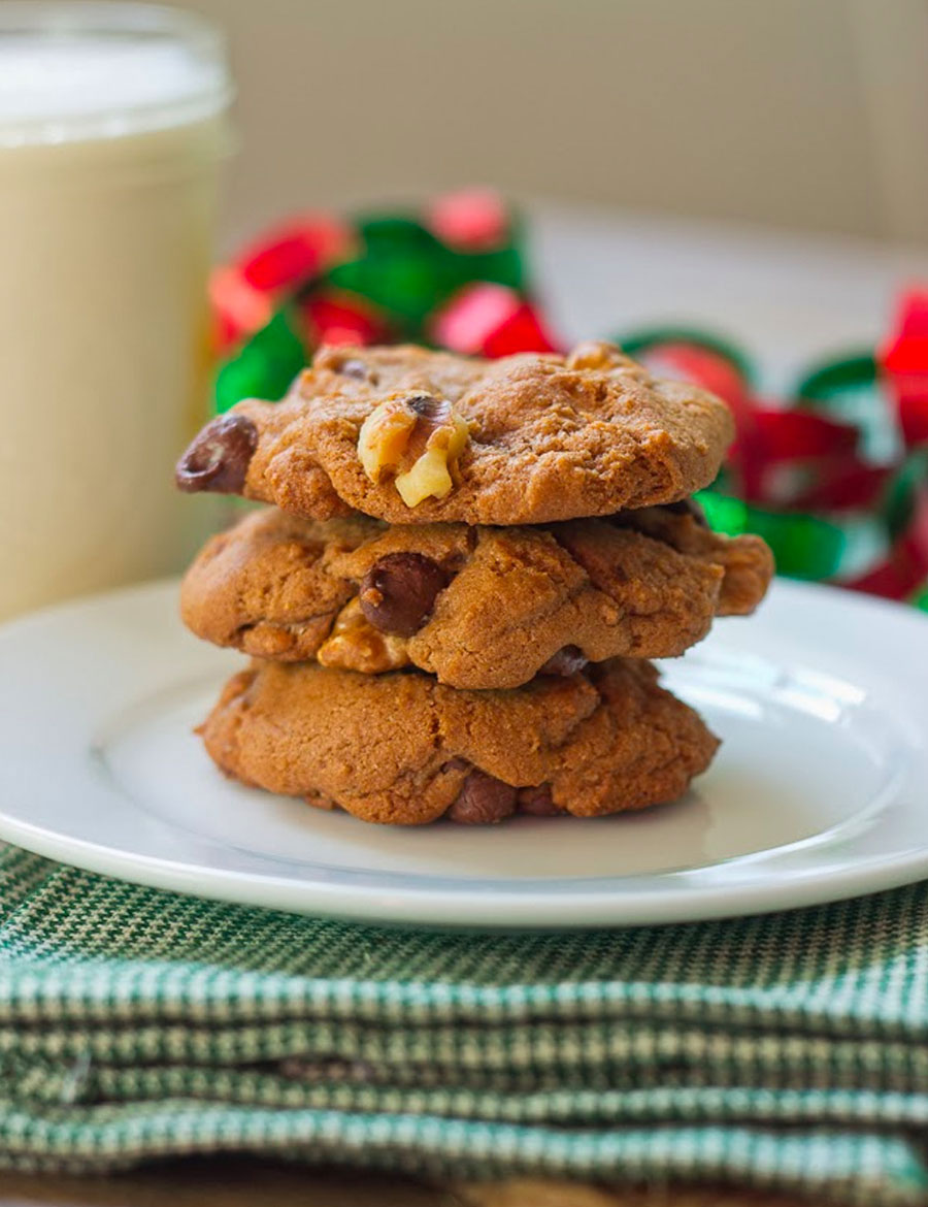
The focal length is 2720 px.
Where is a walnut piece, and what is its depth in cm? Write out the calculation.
Pixel: (412, 446)
Edges: (361, 428), (456, 459)
Span in the image = √((456 − 361)² + (459 − 428)²) = 100 px
Actual span ≈ 1.2 cm
Distance = focal length × actual span / span in the image = 2720 × 1.2 / 100 = 32.6 cm
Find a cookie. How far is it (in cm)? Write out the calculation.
Pixel: (471, 594)
Edges: (181, 598), (765, 584)
Span in the image = √((765 − 181)² + (598 − 584)²) = 584 px
Actual span ≈ 7.5 cm
Distance = focal length × actual span / span in the image = 2720 × 7.5 / 584 = 34.9 cm
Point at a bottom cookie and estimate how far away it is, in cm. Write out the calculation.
Pixel: (460, 741)
Edges: (199, 730), (714, 748)
Span in the image = √((714 − 199)² + (748 − 730)²) = 515 px
Actual span ≈ 6.7 cm
Distance = focal length × actual span / span in the image = 2720 × 6.7 / 515 = 35.4 cm
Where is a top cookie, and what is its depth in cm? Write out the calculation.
Pixel: (466, 439)
Edges: (191, 445), (731, 430)
Span in the image = √((731 − 191)² + (445 − 430)²) = 540 px
Actual span ≈ 6.9 cm
Distance = focal length × actual span / span in the image = 2720 × 6.9 / 540 = 34.8 cm
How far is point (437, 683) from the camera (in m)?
0.351
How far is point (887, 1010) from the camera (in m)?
0.297
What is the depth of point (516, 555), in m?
0.343
